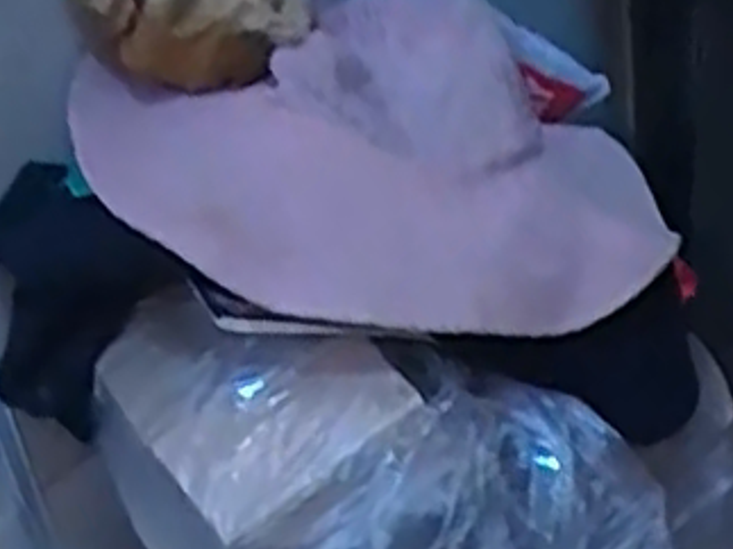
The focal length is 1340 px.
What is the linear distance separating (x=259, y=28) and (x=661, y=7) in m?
0.474

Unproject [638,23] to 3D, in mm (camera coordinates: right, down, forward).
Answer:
(231, -213, 1127)

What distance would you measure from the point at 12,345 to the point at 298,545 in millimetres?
240

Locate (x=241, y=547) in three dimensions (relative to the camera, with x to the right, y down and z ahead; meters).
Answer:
(-0.060, 0.131, 0.643)

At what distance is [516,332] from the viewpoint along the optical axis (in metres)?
0.681

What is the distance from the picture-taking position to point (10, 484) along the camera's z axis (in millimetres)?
857

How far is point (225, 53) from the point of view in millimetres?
752

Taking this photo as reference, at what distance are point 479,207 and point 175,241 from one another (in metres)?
0.157

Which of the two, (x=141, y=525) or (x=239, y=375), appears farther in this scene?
(x=141, y=525)

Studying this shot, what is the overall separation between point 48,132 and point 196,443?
191mm

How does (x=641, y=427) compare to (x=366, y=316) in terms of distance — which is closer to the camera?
(x=366, y=316)

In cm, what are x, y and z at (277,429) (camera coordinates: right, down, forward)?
(-4.4, 7.7, 66.7)

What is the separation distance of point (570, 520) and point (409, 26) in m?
0.312

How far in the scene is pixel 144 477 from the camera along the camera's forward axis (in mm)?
774

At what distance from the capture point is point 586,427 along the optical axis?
0.719 metres

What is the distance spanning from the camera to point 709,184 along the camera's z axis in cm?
86.2

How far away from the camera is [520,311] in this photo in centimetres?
68.3

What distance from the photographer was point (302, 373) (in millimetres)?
681

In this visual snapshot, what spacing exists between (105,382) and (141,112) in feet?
0.496

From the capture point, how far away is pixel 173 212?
703mm
